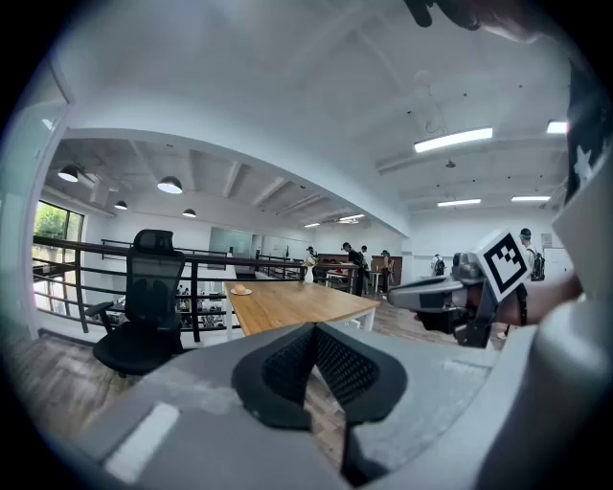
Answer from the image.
Input: Which is nearer to us in this shot, the surface at (x=330, y=225) or the plate at (x=247, y=291)? Reply in plain English.
Output: It looks like the plate at (x=247, y=291) is nearer.
Input: In this picture, how far from the camera is the surface at (x=319, y=128)? Reply in plain English.
Output: Looks like 2.11 meters.
Input: Can you measure the surface at (x=236, y=158) to the plate at (x=247, y=291)? Reply in plain English.
Output: They're about 1.49 meters apart.
Input: How far into the scene is the surface at (x=348, y=188), counting from the camera? Reply in plain English.
Output: 2.47 meters from the camera.
Input: Is the surface at (x=211, y=207) nearer the camera than the surface at (x=273, y=120), or is it the reverse? Reply in plain English.
Output: It looks like the surface at (x=273, y=120) is nearer.
Input: Which has the larger depth value, the surface at (x=321, y=136) or the surface at (x=236, y=158)? Reply in plain English.
Output: It would be the surface at (x=321, y=136).
Input: Next, the distance between the surface at (x=348, y=188) and the surface at (x=273, y=120). Reply in plain English.
Output: Just about 1.64 meters.
